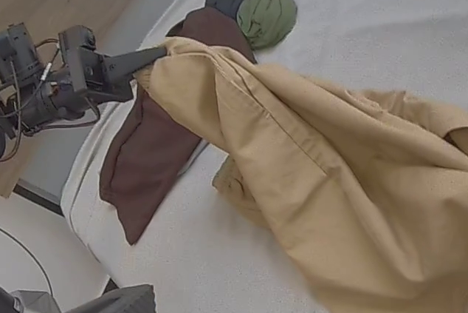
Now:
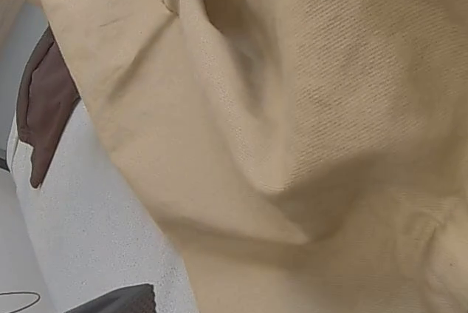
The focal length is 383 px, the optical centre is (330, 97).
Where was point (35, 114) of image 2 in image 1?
[123, 182]
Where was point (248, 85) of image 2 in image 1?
[392, 231]
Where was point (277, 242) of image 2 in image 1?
[398, 298]
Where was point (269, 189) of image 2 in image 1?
[415, 280]
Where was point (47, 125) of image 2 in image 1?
[140, 194]
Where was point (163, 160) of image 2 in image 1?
[328, 257]
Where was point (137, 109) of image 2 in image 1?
[306, 227]
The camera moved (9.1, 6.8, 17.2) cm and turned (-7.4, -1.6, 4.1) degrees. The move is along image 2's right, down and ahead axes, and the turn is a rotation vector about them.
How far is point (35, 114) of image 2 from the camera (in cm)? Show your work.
Same point in image 1: (123, 182)
Lens distortion: too large to triangulate
Depth ≈ 46.7 cm
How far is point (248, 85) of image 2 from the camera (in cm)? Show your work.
Same point in image 1: (392, 231)
Lens distortion: too large to triangulate
Depth ≈ 11.7 cm
